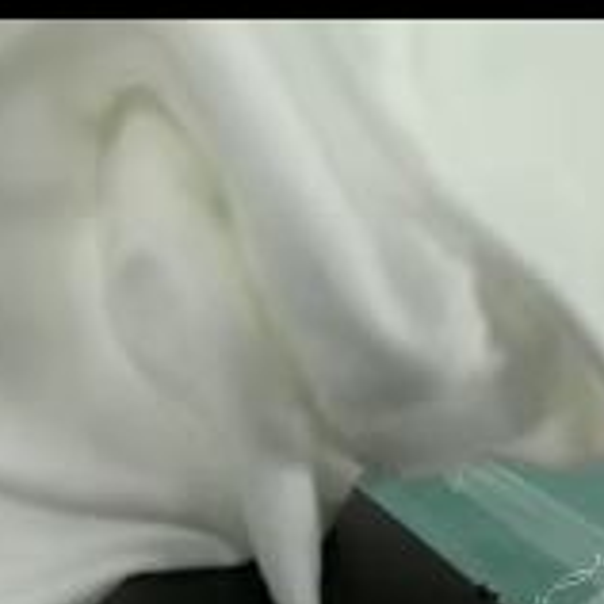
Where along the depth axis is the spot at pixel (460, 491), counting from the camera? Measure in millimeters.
Approx. 293 mm.
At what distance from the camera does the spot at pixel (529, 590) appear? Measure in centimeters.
Approx. 33.3 cm.
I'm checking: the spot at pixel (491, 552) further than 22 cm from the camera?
Yep.
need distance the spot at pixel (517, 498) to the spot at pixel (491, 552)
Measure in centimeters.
Approx. 2.1 cm.
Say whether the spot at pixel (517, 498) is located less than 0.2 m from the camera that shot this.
Nope.
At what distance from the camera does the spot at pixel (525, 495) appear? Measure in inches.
Approx. 12.3 in.
